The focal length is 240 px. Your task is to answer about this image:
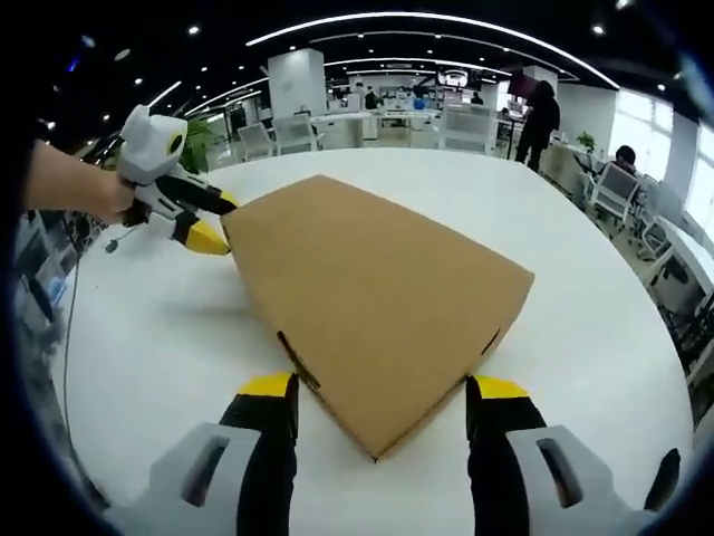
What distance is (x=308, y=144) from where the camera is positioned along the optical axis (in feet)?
7.719

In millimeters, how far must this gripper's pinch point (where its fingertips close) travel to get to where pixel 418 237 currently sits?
93

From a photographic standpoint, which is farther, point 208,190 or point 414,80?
point 414,80

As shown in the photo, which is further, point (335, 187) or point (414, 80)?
point (414, 80)

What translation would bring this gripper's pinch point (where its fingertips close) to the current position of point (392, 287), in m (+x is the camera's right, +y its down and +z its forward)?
(-0.001, -0.047, 0.004)

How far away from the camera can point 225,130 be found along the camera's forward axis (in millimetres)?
4092

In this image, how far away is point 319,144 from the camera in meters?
2.467

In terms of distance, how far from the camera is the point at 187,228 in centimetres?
17.0

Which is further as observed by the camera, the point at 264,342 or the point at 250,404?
the point at 264,342

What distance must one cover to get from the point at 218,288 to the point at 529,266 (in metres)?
0.444

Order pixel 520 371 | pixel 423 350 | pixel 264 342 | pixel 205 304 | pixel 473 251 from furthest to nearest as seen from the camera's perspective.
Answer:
pixel 205 304 → pixel 264 342 → pixel 520 371 → pixel 473 251 → pixel 423 350

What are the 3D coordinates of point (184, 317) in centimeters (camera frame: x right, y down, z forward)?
(-25.7, 6.2, 23.7)

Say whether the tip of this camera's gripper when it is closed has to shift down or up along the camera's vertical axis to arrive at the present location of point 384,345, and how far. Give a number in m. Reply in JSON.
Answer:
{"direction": "up", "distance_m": 0.022}

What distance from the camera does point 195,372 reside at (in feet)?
0.597

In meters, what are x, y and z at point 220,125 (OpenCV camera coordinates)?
(-3.745, -3.558, 3.971)

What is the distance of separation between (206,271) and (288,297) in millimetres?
283

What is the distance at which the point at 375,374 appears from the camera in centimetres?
9.3

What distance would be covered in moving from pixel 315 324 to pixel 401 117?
302.6 cm

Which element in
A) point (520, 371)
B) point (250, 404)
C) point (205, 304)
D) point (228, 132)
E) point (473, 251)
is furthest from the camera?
point (228, 132)

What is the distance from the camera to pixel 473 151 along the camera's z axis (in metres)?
1.809

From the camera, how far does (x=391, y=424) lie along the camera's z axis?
0.252 feet

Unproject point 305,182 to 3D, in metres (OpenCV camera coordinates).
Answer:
(-0.090, -0.117, 0.283)

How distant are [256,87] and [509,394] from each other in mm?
6181

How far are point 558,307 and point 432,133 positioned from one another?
267.4 centimetres

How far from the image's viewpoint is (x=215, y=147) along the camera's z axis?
13.597 feet

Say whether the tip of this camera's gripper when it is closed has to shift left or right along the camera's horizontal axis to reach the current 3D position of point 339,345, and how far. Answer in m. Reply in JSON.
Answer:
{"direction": "left", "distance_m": 0.027}

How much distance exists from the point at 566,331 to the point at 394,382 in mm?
244
